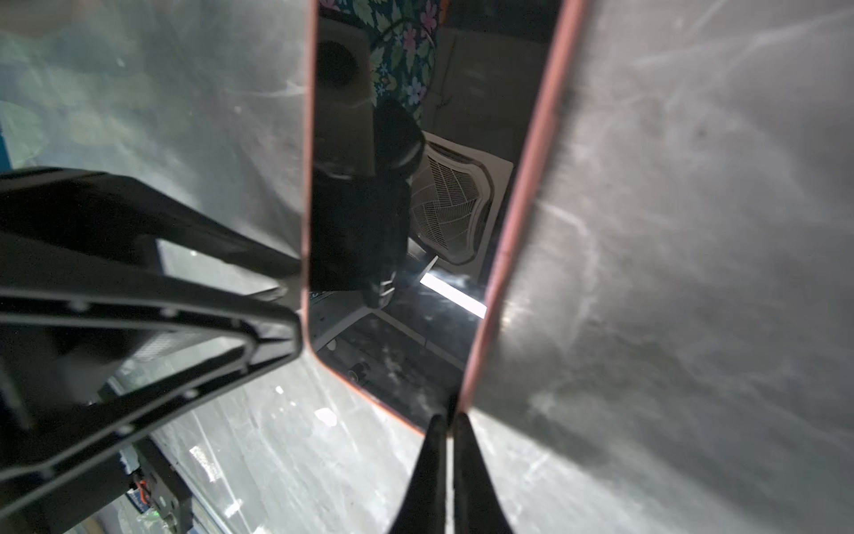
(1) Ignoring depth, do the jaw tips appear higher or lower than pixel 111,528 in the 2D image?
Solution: Higher.
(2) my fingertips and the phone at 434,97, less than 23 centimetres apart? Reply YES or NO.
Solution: YES.
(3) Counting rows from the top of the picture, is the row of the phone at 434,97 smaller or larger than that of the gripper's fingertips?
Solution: Smaller.
